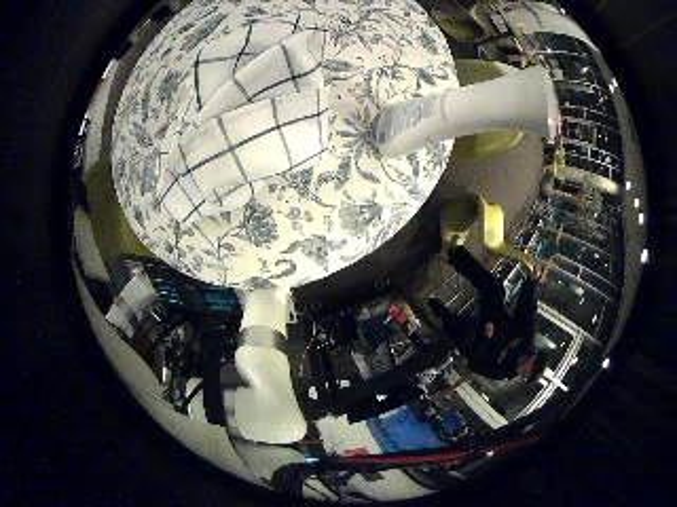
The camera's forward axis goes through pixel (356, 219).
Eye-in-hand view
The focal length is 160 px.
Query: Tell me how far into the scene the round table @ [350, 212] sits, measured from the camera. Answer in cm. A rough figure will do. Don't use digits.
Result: Thirty centimetres
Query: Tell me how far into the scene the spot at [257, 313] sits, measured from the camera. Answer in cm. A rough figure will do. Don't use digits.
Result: Twenty-five centimetres
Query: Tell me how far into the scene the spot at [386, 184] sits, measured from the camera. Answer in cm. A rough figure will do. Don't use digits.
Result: Thirty-one centimetres
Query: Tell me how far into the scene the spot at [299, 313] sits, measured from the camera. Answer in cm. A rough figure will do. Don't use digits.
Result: One hundred twelve centimetres
